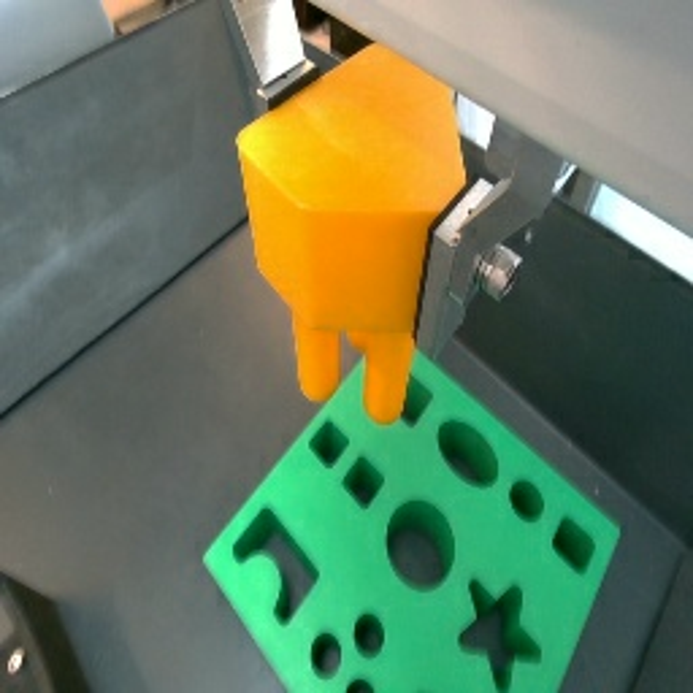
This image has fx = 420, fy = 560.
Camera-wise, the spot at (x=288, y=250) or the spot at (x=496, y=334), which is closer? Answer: the spot at (x=288, y=250)
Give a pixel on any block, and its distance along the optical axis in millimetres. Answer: (x=339, y=542), 325mm
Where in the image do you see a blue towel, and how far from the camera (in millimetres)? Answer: I don't see any blue towel in this image.
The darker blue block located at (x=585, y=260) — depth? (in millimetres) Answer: The camera can't see the darker blue block from here.
